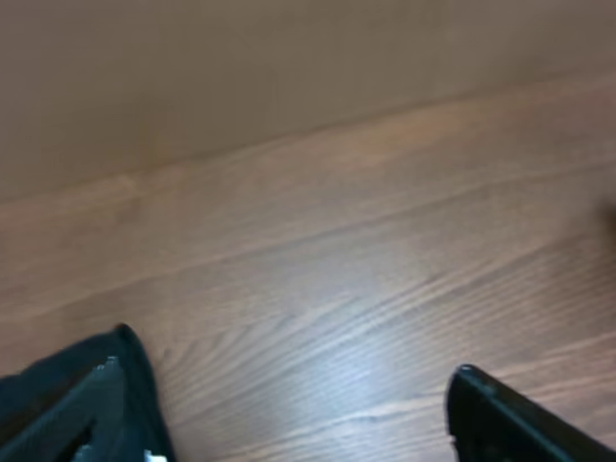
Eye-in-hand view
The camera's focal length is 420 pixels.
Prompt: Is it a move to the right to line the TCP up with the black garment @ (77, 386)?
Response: no

